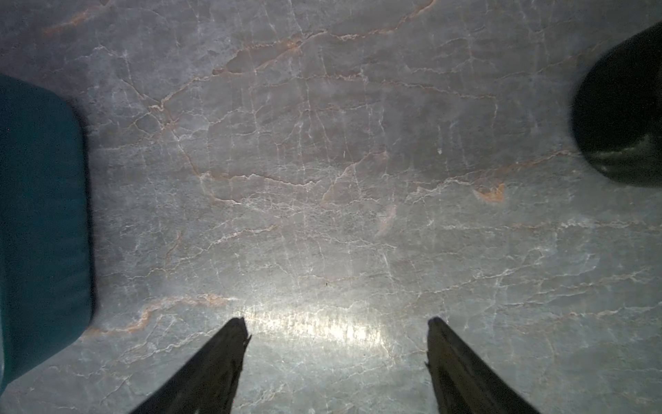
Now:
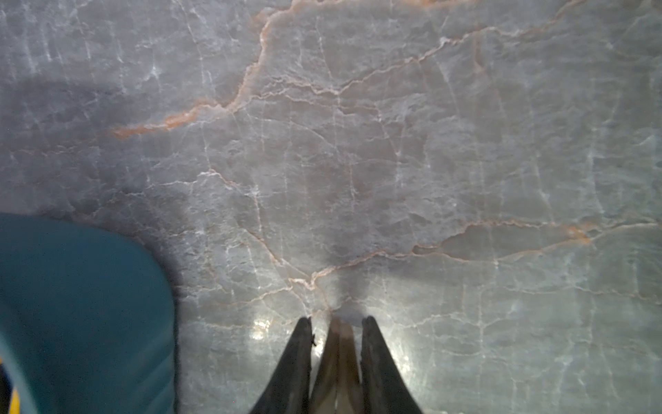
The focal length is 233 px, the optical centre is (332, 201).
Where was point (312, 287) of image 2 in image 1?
[161, 108]
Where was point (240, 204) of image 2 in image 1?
[117, 63]
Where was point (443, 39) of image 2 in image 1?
out of view
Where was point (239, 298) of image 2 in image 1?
[122, 126]
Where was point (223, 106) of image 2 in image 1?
[104, 4]
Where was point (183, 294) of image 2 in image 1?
[90, 131]
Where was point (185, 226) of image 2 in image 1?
[88, 84]
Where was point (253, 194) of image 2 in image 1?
[124, 55]
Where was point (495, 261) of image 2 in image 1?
[253, 69]
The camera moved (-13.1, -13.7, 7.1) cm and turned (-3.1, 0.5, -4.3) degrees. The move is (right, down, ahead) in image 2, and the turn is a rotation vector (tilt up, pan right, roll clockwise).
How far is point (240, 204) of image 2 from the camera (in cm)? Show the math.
Same point in image 1: (117, 63)
Lens distortion: small, but non-square pixels can throw off triangulation
Depth ≈ 12.3 cm
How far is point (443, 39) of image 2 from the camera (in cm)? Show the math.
Same point in image 1: out of view, so can't triangulate
Depth ≈ 10.0 cm
